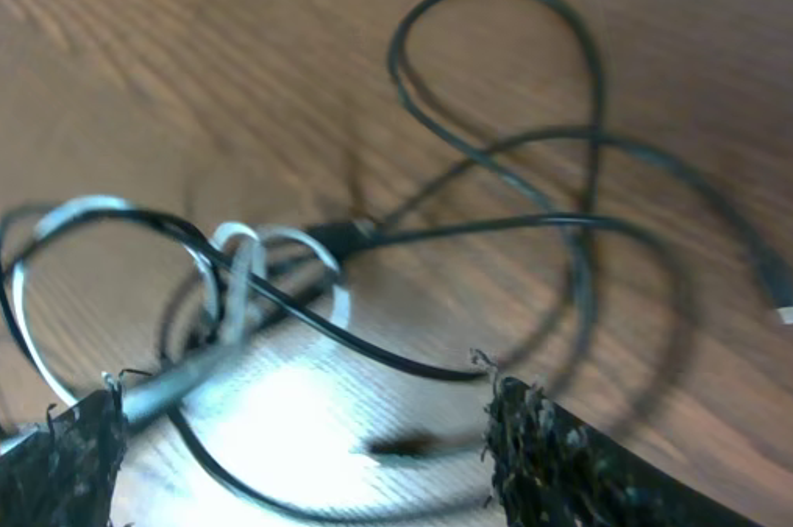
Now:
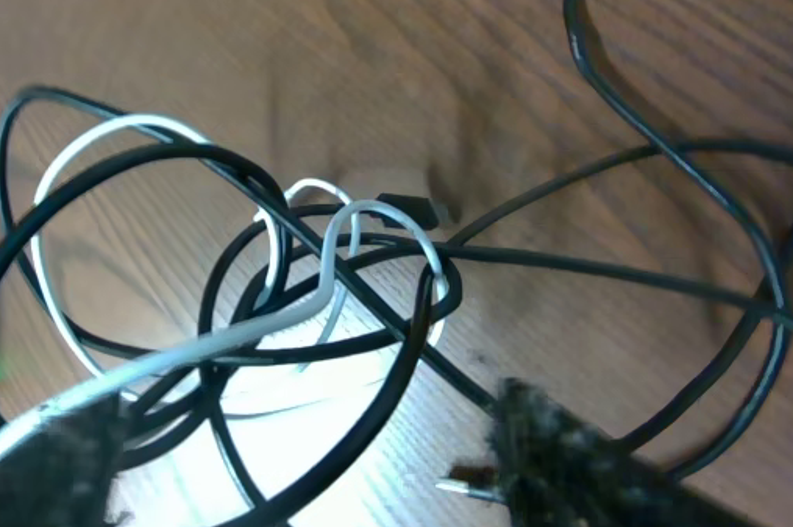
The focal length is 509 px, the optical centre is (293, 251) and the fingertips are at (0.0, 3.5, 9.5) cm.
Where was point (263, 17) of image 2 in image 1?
[147, 125]
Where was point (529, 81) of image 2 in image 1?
[376, 130]
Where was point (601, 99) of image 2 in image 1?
[428, 129]
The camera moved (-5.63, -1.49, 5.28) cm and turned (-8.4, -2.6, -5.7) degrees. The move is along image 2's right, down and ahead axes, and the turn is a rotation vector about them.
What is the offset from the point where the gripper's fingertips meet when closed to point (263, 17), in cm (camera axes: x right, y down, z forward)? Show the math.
Match in image 1: (147, 125)
Lens distortion: small
Corrected for the turn = (147, 125) rotated by (8.4, 2.6, 5.7) degrees = (182, 31)
Parallax in x = 182 − 263 = -81 px
Pixels from centre = 182 − 293 = -111 px
Depth = (focal length × move right − pixels from centre × move ahead) ÷ parallax = (509 × (-5.63) − (-111) × 5.28) ÷ (-81) = (-2865.67 − (-586.08)) ÷ (-81) = -2279.59 ÷ (-81) = 28.1 cm
Right of the camera = (x − centre x) × depth ÷ focal length = (263 − 293) × 28.1 ÷ 509 = -1.7 cm
Down from the camera = (y − centre y) × depth ÷ focal length = (17 − 251) × 28.1 ÷ 509 = -12.9 cm
Offset = (right, down, depth) − fingertips = (-1.7, -12.9, 28.1) − (0.0, 3.5, 9.5) = (-1.7, -16.4, 18.6) cm
Between the fingers? no
